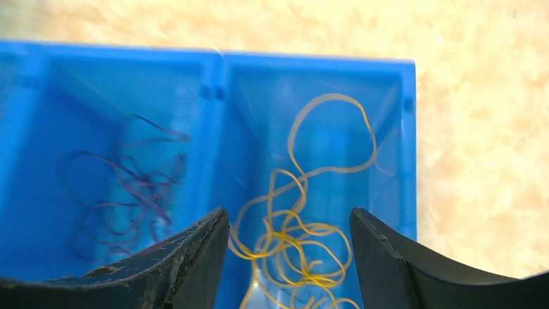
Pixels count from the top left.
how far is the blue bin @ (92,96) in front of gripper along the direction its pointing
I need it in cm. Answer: 15.6 cm
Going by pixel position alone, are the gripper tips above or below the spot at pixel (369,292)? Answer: above
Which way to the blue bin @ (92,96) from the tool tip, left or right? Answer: left
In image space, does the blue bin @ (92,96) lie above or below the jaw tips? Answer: above
